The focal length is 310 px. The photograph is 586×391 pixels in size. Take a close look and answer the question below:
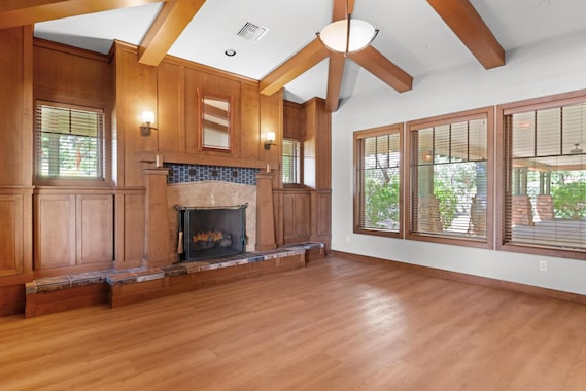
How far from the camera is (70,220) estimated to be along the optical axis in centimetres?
398

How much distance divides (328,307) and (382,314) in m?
0.61

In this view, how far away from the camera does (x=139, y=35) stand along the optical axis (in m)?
4.06

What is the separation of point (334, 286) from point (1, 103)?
4401 millimetres

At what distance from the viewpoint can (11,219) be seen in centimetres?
350

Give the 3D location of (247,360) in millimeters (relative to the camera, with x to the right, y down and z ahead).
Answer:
(-348, 1285, 2396)

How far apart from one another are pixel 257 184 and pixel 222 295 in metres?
2.11

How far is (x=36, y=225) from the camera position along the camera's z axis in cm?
377

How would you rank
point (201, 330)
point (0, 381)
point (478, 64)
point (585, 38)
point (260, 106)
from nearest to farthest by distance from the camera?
point (0, 381), point (201, 330), point (585, 38), point (478, 64), point (260, 106)

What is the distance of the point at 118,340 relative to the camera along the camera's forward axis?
279 cm

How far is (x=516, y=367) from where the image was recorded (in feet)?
7.31

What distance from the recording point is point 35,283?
350cm

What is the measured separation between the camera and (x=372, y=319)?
315cm

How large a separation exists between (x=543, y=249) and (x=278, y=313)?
11.3ft

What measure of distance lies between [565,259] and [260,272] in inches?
161

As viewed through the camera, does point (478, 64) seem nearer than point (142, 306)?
No

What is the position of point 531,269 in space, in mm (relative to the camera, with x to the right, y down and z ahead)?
(3110, 960, 3908)

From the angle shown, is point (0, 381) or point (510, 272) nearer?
point (0, 381)

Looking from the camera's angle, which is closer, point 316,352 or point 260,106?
point 316,352

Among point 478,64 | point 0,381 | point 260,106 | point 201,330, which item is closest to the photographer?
point 0,381

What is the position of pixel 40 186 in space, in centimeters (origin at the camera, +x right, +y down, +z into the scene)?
(-300, -10, 381)

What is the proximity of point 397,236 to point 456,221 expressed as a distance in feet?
3.39

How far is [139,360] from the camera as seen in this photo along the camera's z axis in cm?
242
